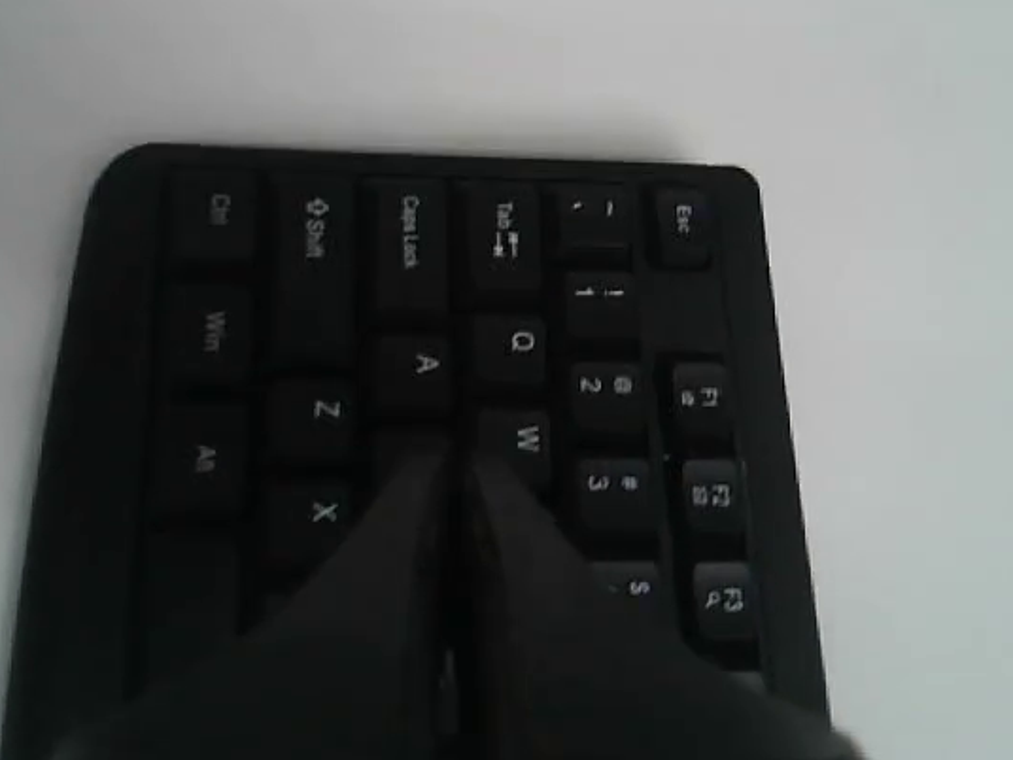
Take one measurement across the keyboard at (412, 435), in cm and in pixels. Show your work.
Real size ≈ 14.2 cm
Opposite edges: (41, 473), (784, 398)
Size in pixels = √((784 - 41)² + (473 - 398)²) = 747 px
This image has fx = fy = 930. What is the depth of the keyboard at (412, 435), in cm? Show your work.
Distance = focal length · real size / size in pixels = 930 · 14.2 / 747 = 17.7 cm
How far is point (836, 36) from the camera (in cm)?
24.0
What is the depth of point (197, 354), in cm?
17.3
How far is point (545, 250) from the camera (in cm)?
19.0
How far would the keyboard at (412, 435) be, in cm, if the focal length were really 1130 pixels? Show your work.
Distance = focal length · real size / size in pixels = 1130 · 14.2 / 747 = 21.5 cm
